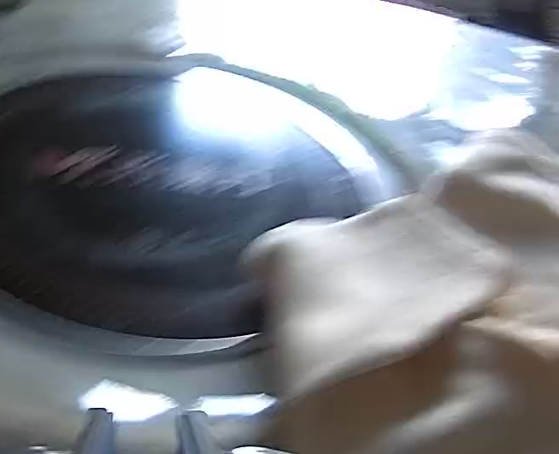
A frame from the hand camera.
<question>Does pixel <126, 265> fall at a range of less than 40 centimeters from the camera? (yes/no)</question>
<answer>yes</answer>
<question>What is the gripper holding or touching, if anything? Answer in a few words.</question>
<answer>Nothing that can be seen between its tips</answer>
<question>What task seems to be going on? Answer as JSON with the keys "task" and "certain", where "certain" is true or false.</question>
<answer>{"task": "possibly moving or handling a beige cloth-like item near a dark round surface", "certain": false}</answer>
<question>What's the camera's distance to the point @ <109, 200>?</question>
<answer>roughly 28.0 centimeters</answer>
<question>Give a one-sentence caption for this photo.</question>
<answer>A blurry close-up of a dark round surface with a pale rim, with a crumpled beige item at the right.</answer>
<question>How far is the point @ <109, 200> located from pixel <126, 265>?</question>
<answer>roughly 4.5 centimeters</answer>
